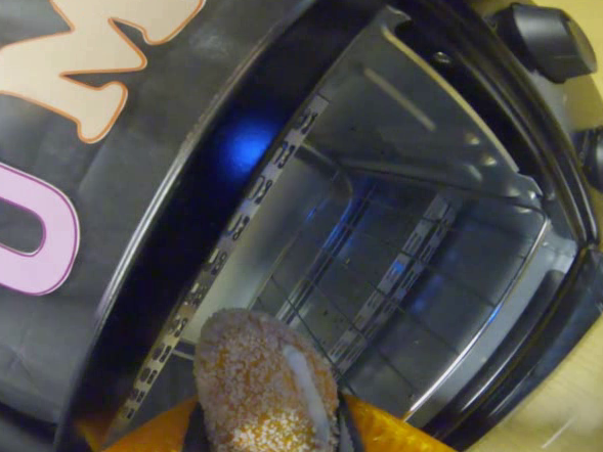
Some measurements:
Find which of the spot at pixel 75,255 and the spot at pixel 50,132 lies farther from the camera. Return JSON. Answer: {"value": "spot at pixel 75,255"}
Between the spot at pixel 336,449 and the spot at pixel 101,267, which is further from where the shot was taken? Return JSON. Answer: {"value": "spot at pixel 101,267"}
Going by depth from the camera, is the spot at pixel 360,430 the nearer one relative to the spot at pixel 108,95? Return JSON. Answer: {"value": true}
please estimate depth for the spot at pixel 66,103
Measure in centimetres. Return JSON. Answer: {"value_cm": 40.3}
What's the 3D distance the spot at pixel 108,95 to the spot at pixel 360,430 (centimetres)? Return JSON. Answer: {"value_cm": 56.3}
